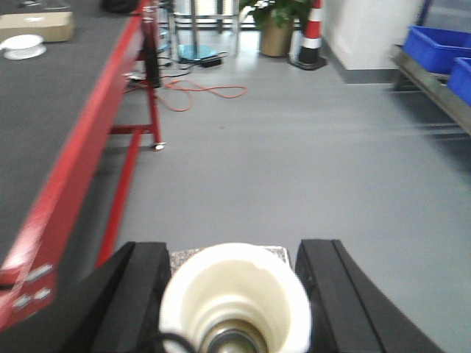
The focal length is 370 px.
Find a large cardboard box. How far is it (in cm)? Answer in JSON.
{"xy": [54, 26], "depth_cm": 121.4}
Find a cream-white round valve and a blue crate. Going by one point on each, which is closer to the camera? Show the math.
Cream-white round valve: at (234, 298), depth ≈ 13.0 cm
Blue crate: at (458, 84), depth ≈ 188.9 cm
Compare the depths: 13.0 < 188.9
Closer to the camera: cream-white round valve
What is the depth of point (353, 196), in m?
1.83
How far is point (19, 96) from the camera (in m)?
0.94
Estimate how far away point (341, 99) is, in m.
2.59
